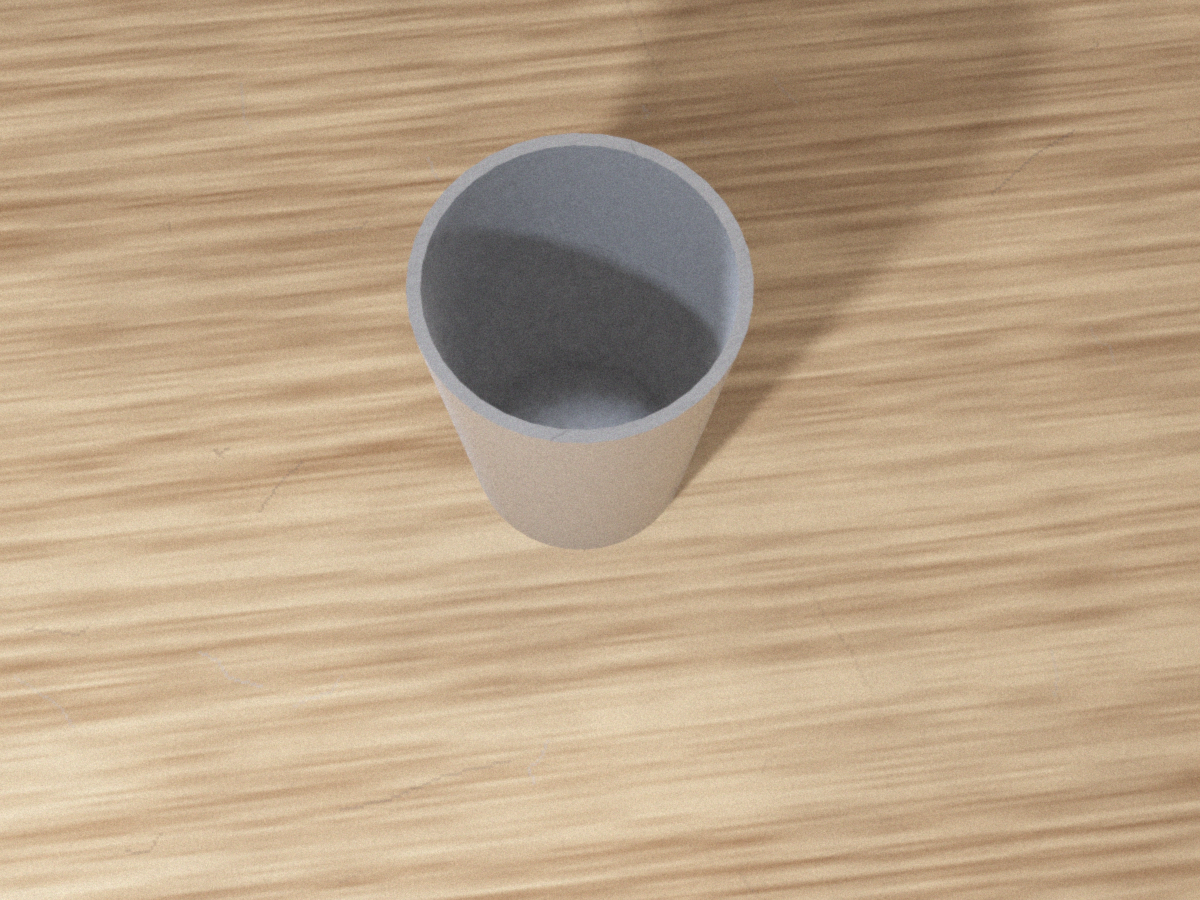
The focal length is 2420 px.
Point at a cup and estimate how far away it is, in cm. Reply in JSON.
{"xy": [579, 327], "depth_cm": 58.0}
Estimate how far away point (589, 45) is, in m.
0.63
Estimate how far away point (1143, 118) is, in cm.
62.6
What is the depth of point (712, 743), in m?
0.56
